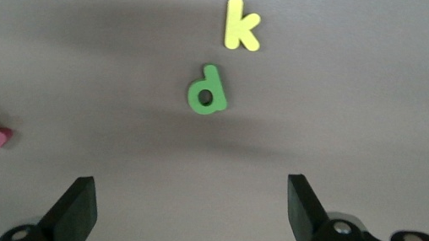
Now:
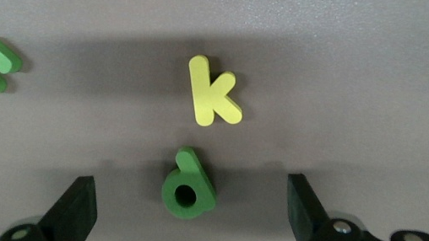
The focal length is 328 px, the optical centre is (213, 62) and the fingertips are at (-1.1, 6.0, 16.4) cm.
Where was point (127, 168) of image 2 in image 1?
[163, 72]
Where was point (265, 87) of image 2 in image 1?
[279, 29]
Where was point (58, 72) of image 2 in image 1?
out of view
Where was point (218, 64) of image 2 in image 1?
[247, 6]
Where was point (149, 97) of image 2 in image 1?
[190, 21]
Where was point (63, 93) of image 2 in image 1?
[124, 6]
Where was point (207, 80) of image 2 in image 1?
[239, 16]
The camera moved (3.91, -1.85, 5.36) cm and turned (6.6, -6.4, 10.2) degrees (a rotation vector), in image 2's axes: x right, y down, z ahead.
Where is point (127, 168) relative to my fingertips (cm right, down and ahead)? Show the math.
Match in image 1: (163, 72)
Lens distortion: small
Without the rotation = (163, 72) rotated by (-6.6, 6.4, -10.2) degrees = (205, 115)
Parallax in x = 205 - 127 = 78 px
Pixels from centre = 205 - 213 = -8 px
Depth = (focal length * move right - pixels from centre * move ahead) / parallax = (328 * 3.91 - (-8) * 5.36) / 78 = (1282.48 - (-42.88)) / 78 = 1325.36 / 78 = 17.0 cm
Right of the camera = (x - centre x) * depth / focal length = (127 - 213) * 17.0 / 328 = -4.5 cm
Down from the camera = (y - centre y) * depth / focal length = (168 - 62) * 17.0 / 328 = 5.5 cm
From the fingertips = (right, down, depth) - fingertips = (-4.5, 5.5, 17.0) - (-1.1, 6.0, 16.4) = (-3.4, -0.5, 0.6) cm
Between the fingers? maybe
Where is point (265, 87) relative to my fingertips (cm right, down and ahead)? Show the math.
Match in image 1: (279, 29)
Lens distortion: small
Without the rotation = (279, 29) rotated by (-6.6, 6.4, -10.2) degrees = (314, 52)
Parallax in x = 314 - 265 = 49 px
Pixels from centre = 314 - 213 = 101 px
Depth = (focal length * move right - pixels from centre * move ahead) / parallax = (328 * 3.91 - 101 * 5.36) / 49 = (1282.48 - 541.36) / 49 = 741.12 / 49 = 15.1 cm
Right of the camera = (x - centre x) * depth / focal length = (265 - 213) * 15.1 / 328 = 2.4 cm
Down from the camera = (y - centre y) * depth / focal length = (87 - 62) * 15.1 / 328 = 1.2 cm
From the fingertips = (right, down, depth) - fingertips = (2.4, 1.2, 15.1) - (-1.1, 6.0, 16.4) = (3.5, -4.8, -1.3) cm
Between the fingers? no
